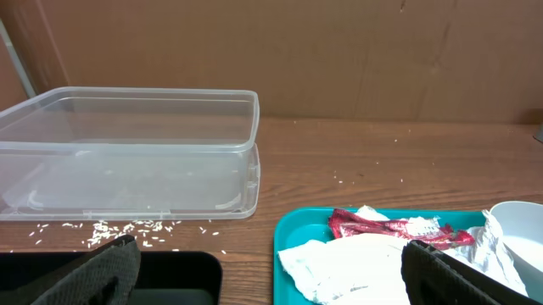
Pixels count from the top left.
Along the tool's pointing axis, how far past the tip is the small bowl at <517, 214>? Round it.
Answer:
Around 18 centimetres to go.
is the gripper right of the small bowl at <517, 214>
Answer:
no
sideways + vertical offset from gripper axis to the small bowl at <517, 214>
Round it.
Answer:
It's 28 centimetres right and 13 centimetres down.
